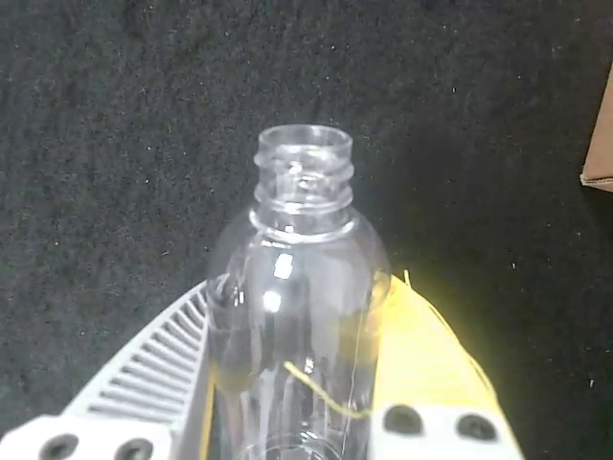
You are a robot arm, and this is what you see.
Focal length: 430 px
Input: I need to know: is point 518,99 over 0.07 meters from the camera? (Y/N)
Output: Y.
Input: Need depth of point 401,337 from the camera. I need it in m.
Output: It's roughly 0.102 meters from the lens.
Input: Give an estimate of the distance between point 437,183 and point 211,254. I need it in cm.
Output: It's about 9.7 centimeters.
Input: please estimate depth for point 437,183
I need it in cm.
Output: 17.7 centimeters.
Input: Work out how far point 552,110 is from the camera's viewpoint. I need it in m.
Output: Its depth is about 0.174 meters.
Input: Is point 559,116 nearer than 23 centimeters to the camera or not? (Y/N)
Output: Y.
